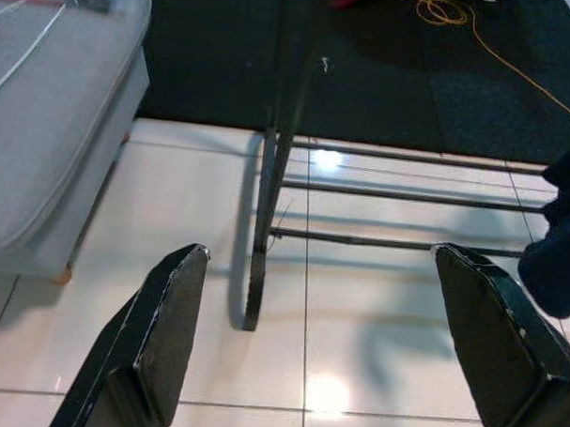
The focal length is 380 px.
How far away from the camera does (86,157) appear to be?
1.885 feet

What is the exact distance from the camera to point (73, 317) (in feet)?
2.307

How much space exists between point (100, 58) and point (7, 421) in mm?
592

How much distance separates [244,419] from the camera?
2.112 ft

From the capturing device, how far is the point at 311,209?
88.2 centimetres

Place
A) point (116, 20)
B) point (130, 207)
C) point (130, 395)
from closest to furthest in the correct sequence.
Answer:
point (130, 395)
point (116, 20)
point (130, 207)

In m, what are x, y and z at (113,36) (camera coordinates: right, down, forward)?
(-0.271, -0.281, 0.595)

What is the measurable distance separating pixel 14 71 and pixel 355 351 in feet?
2.337

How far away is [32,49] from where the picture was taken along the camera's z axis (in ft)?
1.775

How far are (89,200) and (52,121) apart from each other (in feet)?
0.540

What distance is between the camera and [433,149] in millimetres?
1021

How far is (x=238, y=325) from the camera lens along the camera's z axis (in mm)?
726

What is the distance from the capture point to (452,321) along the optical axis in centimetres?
10.0

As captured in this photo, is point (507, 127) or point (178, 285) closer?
point (178, 285)

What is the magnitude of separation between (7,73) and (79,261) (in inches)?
15.05

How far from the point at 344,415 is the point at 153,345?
68.7 centimetres

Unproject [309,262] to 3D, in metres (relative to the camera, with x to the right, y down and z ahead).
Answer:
(0.054, 0.105, 0.811)

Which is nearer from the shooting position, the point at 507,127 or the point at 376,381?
the point at 376,381

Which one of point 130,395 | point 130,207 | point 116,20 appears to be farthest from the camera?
point 130,207

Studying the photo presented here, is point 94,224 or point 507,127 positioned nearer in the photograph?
point 94,224

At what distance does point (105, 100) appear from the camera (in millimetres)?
556

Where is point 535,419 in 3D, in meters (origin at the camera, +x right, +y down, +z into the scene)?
(0.048, 0.040, 0.071)
